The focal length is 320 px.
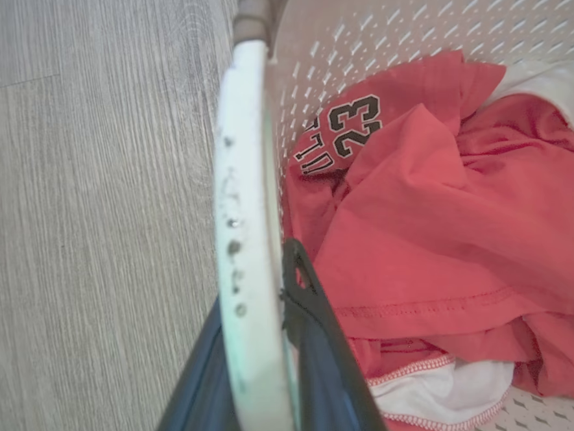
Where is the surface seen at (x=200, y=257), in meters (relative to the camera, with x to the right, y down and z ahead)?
(-0.064, 0.030, 0.230)

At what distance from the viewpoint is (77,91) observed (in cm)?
23.9

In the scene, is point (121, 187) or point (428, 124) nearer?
point (428, 124)

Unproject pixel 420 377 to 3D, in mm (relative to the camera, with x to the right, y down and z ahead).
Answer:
(69, 84, 165)

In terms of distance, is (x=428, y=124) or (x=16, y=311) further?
(x=16, y=311)

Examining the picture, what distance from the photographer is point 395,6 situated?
150mm

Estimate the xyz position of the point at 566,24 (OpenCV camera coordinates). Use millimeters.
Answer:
(159, -109, 173)

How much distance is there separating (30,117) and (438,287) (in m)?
0.30

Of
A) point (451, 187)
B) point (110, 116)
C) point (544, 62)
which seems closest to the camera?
point (451, 187)

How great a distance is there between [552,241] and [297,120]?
5.26 inches

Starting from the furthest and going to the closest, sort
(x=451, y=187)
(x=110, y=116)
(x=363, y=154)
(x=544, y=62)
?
(x=110, y=116) > (x=544, y=62) > (x=363, y=154) > (x=451, y=187)

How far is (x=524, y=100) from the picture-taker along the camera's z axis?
7.49 inches

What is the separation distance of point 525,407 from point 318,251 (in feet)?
0.48

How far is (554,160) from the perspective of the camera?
6.86 inches

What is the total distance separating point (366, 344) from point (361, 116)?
4.83 inches

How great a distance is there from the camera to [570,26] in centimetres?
17.4

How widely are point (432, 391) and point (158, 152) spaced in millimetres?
234

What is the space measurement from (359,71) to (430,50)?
0.151 ft

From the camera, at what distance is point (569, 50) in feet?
0.61

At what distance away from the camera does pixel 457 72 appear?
0.581 ft

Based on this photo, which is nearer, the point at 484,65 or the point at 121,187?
the point at 484,65

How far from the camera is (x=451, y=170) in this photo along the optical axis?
141 mm

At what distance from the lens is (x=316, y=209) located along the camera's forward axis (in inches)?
7.05
